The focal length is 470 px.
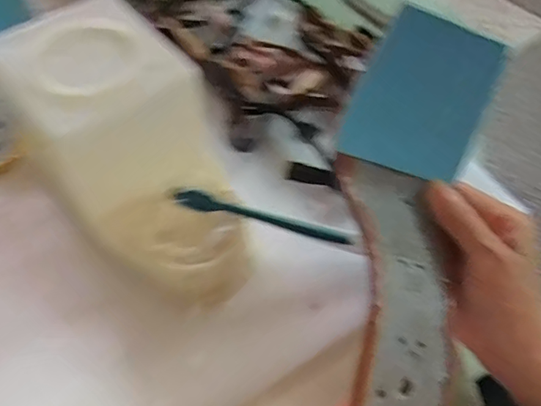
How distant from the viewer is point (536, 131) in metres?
1.39

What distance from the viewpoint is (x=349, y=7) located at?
0.55 m

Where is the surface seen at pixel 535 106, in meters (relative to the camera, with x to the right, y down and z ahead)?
(0.822, -0.300, 1.484)

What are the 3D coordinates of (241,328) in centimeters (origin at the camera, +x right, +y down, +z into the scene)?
(-2.0, 8.4, 31.3)

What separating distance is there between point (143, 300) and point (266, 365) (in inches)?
3.65

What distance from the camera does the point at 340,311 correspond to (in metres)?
0.31

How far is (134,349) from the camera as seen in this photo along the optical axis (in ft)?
0.99

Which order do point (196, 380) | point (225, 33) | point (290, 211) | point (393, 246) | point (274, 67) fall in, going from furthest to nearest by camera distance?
1. point (225, 33)
2. point (274, 67)
3. point (290, 211)
4. point (196, 380)
5. point (393, 246)

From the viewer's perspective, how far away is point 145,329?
0.31m

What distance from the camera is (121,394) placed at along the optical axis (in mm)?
289

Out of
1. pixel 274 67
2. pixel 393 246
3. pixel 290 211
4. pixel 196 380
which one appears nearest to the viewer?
pixel 393 246

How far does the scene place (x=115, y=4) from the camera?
328mm

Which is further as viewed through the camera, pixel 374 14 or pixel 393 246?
pixel 374 14

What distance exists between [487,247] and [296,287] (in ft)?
0.39

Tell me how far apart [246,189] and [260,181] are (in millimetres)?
13

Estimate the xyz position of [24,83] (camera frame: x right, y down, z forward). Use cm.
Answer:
(-14.8, -7.2, 28.4)

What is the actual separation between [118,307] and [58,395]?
62mm

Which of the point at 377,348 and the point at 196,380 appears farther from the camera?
the point at 196,380

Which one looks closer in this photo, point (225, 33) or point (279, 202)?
point (279, 202)

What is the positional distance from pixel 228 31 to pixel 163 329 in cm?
31.2

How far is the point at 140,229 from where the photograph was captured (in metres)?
0.32

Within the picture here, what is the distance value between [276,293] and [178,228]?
8.1 cm

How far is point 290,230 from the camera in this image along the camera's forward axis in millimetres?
320
